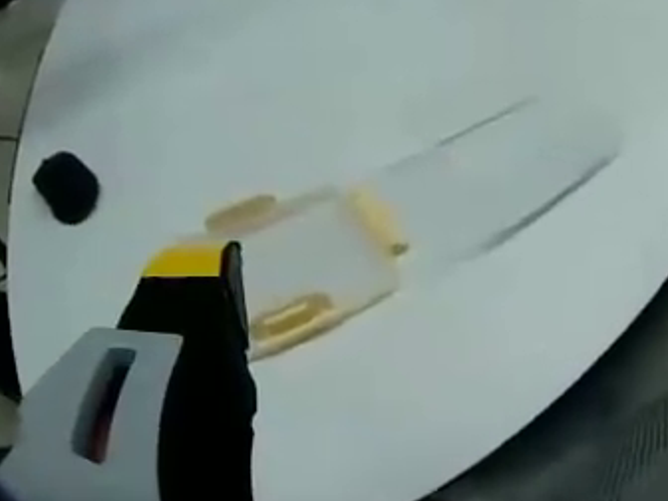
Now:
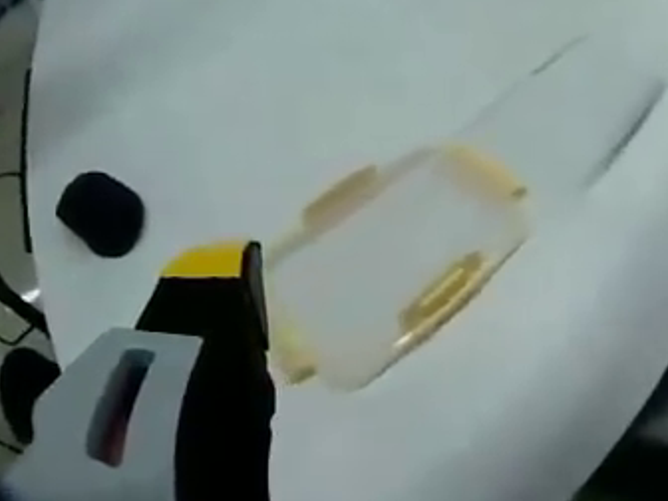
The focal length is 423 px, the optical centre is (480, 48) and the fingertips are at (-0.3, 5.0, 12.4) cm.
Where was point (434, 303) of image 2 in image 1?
[279, 325]
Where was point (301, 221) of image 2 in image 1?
[205, 227]
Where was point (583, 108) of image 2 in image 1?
[503, 174]
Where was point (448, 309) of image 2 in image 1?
[295, 335]
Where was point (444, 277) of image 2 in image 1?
[289, 306]
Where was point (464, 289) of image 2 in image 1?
[310, 323]
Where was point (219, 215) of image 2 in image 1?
[158, 207]
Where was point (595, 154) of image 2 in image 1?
[496, 223]
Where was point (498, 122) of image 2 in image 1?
[409, 175]
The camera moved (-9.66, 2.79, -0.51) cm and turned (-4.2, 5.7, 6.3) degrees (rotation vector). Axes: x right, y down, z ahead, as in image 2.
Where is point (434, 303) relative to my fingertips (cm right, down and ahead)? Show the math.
Match in image 1: (279, 325)
Lens distortion: too large to triangulate
Estimated depth ≈ 19.8 cm
Right of the camera ≈ -2.5 cm
Down from the camera ≈ 13.8 cm
From the fingertips = (right, down, depth) - fingertips = (-2.5, 13.8, 19.8) - (-0.3, 5.0, 12.4) = (-2.2, 8.8, 7.4) cm
Between the fingers? no
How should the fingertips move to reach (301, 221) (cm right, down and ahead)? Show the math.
Match in image 1: (205, 227)
Lens distortion: too large to triangulate
Estimated depth ≈ 25.8 cm
Right of the camera ≈ -12.5 cm
Down from the camera ≈ 12.1 cm
From the fingertips = (right, down, depth) - fingertips = (-12.5, 12.1, 25.8) - (-0.3, 5.0, 12.4) = (-12.2, 7.1, 13.4) cm
Between the fingers? no
